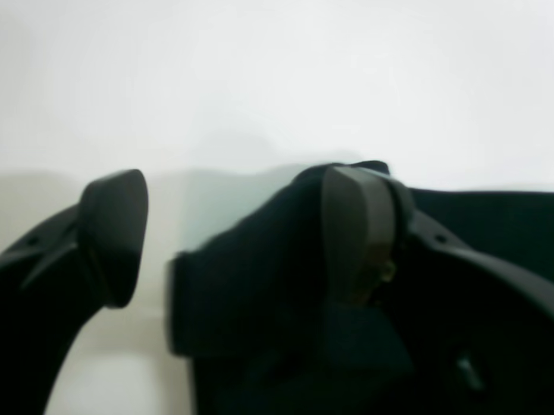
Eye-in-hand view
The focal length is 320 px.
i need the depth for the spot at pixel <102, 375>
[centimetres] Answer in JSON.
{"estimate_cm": 16.2}
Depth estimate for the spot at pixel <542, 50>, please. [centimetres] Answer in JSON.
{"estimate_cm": 15.6}
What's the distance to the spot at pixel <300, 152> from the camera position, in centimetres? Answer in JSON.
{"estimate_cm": 15.9}
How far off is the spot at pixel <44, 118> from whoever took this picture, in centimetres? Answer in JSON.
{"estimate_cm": 16.0}
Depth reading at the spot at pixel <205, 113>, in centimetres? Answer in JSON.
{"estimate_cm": 15.9}
